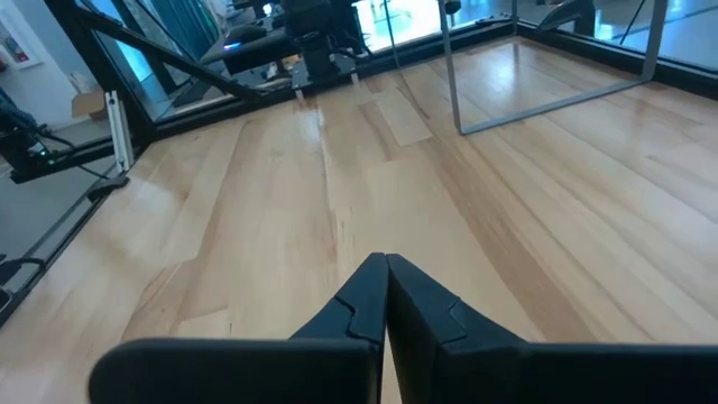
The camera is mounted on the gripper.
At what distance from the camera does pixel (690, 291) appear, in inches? 8.1 inches.
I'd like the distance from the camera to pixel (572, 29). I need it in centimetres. 58.7 centimetres.
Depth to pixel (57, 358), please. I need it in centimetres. 29.2 centimetres.
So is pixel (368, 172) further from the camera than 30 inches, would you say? No.
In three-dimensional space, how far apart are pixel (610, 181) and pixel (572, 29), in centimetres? 42.1 centimetres.
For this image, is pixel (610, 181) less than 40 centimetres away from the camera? Yes.
